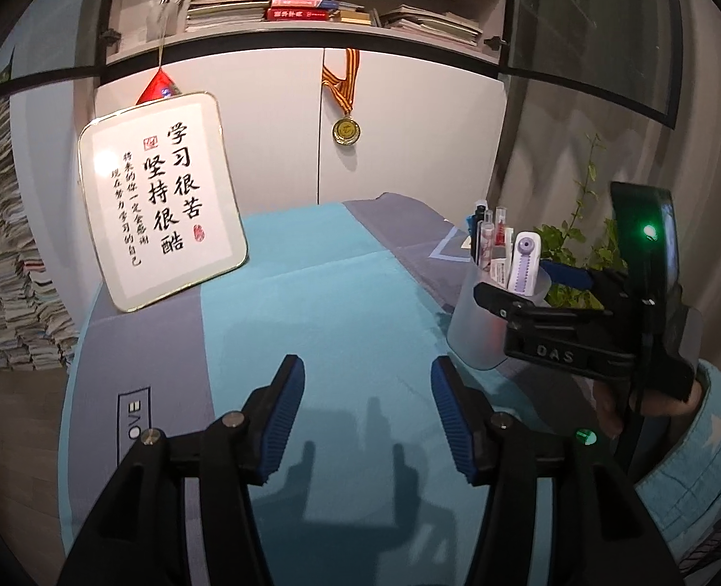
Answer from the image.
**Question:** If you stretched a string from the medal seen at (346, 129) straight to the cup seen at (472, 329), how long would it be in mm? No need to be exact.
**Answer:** approx. 539 mm

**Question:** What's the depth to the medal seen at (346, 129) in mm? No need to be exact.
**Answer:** approx. 589 mm

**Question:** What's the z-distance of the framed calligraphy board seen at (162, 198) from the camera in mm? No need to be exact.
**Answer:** approx. 279 mm

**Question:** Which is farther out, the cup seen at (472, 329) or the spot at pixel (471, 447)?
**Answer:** the cup seen at (472, 329)

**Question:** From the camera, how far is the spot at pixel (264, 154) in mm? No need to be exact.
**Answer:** approx. 577 mm

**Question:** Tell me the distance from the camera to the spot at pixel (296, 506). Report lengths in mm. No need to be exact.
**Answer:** approx. 159 mm

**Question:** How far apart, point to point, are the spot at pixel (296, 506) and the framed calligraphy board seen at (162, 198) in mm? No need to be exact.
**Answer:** approx. 338 mm

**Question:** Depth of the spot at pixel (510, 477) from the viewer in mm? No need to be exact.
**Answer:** approx. 51 mm

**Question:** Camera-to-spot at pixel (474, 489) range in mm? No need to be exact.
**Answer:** approx. 170 mm

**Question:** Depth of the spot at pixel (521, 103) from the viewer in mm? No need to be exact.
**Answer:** approx. 672 mm

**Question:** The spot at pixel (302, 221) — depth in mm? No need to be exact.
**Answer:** approx. 464 mm

